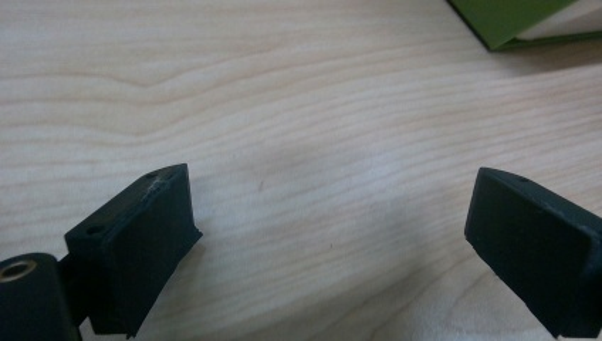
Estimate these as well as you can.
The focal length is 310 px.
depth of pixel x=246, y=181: 113 mm.
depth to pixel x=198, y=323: 89 mm.
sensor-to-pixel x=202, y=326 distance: 89 mm.
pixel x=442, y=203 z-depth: 119 mm.
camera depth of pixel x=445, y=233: 113 mm.
